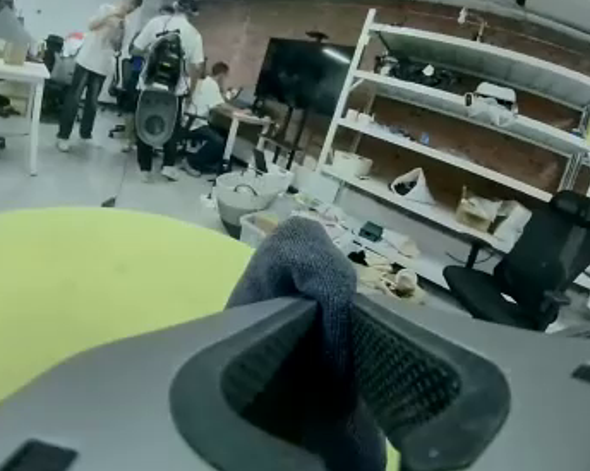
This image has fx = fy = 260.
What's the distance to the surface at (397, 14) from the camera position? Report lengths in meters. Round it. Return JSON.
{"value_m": 2.1}

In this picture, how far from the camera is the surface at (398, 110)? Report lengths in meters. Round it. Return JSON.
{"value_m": 2.3}

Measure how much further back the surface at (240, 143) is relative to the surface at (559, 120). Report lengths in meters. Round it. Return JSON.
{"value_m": 2.2}

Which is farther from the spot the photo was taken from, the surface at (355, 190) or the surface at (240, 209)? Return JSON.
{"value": "surface at (355, 190)"}

